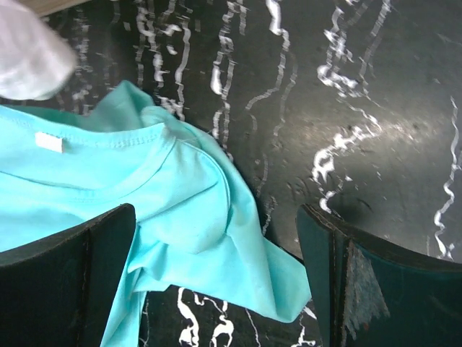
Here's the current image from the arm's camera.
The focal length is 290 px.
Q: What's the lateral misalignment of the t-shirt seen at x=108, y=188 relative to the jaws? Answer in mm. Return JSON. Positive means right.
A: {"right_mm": -96}
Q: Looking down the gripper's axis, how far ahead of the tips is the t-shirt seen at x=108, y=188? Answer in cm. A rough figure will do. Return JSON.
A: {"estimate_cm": 7}
